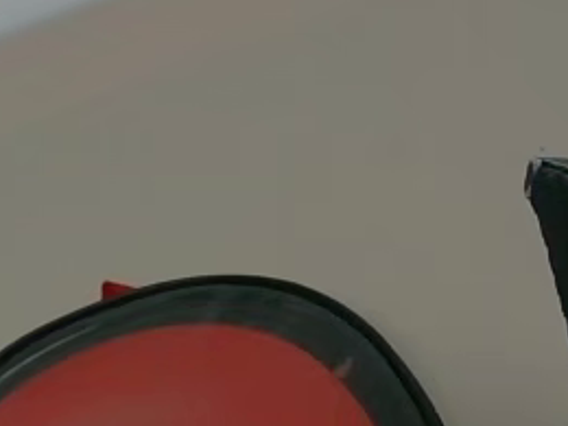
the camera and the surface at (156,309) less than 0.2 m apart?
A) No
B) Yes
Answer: A)
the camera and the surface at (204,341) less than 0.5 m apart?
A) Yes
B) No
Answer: A)
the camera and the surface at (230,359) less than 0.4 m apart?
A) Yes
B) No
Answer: A)
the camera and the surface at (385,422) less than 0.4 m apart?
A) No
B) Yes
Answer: B)
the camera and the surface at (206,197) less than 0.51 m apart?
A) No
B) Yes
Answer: B)
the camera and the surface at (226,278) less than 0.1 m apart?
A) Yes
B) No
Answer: B)
